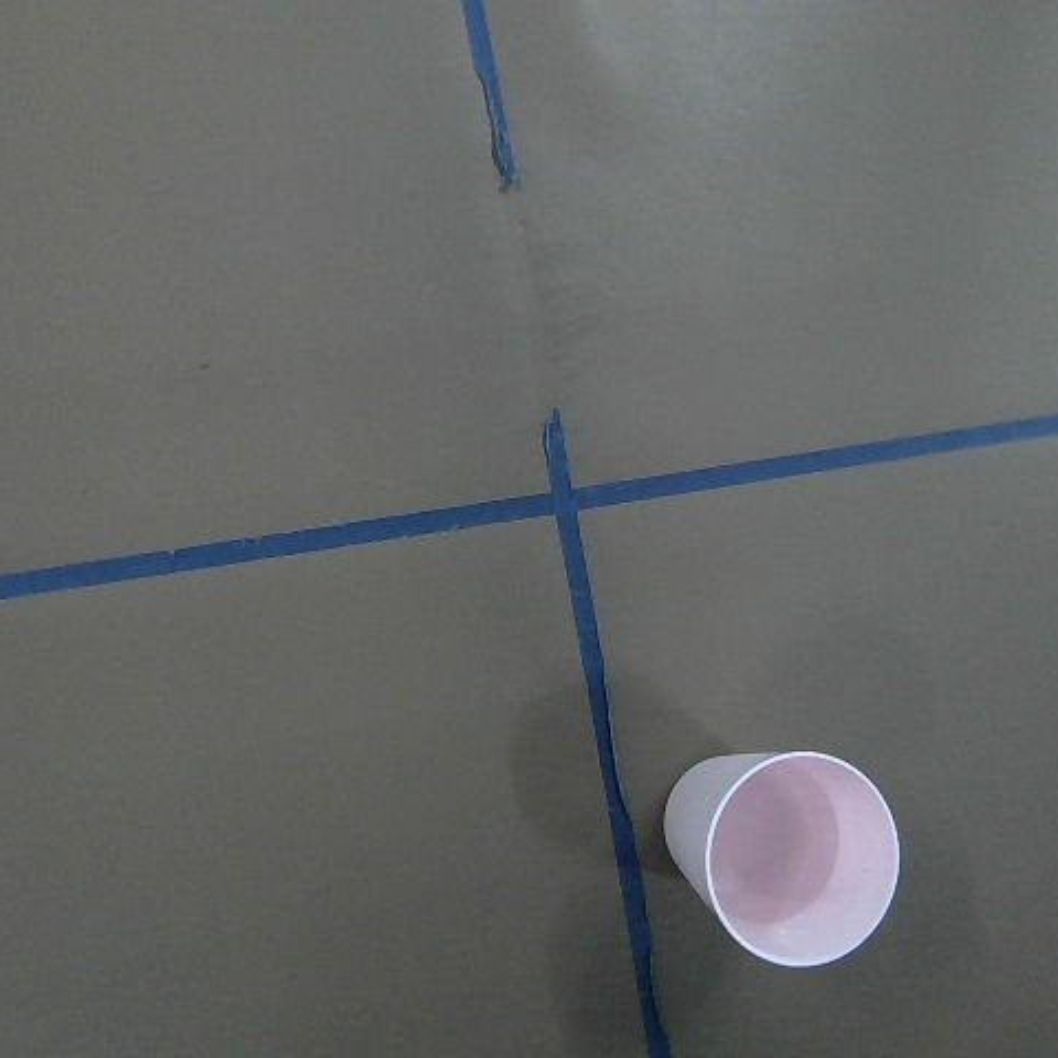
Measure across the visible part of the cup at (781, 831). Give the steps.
True size: about 8.2 cm
Endpoints: (781, 752), (781, 964)
Apparent size = 964 - 752 = 212 px
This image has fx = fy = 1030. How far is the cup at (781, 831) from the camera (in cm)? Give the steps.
Depth = focal length * true size / apparent size = 1030 * 8.2 / 212 = 39.8 cm
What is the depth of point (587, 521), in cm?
42.3
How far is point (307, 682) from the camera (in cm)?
40.0
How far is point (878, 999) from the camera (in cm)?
42.7
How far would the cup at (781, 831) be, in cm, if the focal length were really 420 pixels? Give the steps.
Depth = focal length * true size / apparent size = 420 * 8.2 / 212 = 16.2 cm
